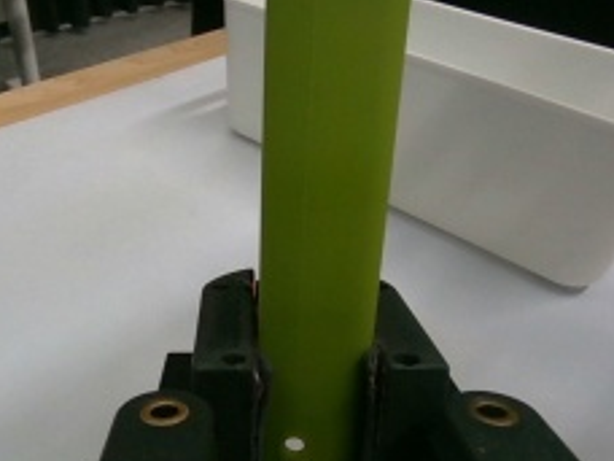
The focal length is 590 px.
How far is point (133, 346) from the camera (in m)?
0.272
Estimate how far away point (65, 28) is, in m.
2.279
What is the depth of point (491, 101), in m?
0.284
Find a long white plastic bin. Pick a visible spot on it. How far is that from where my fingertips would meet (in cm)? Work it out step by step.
Where the fingertips would meet: at (289, 341), depth ≈ 11.4 cm
Long white plastic bin: at (556, 125), depth ≈ 27.1 cm
Forward = object depth − fingertip depth = 27.1 − 11.4 = 15.7 cm
Right of the fingertips ≈ 13.8 cm
Down from the fingertips ≈ -9.0 cm
Straight-line distance = √(forward² + right² + down²) = √(15.7² + 13.8² + (-9.0)²) = 22.8 cm
